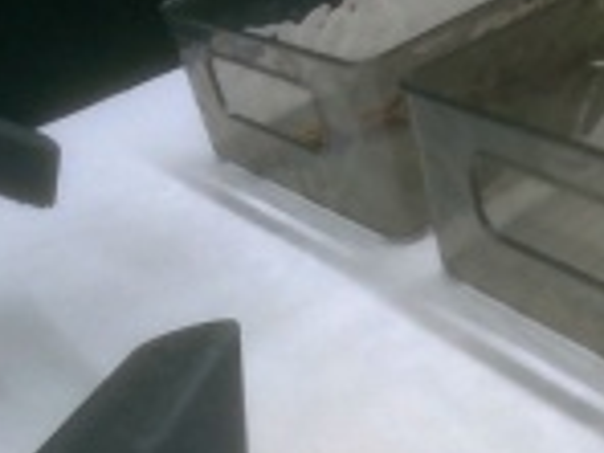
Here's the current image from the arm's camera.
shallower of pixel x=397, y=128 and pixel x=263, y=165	pixel x=397, y=128
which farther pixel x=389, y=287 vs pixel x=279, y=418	pixel x=389, y=287
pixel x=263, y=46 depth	35.9 centimeters
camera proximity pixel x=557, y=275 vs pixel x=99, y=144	pixel x=557, y=275
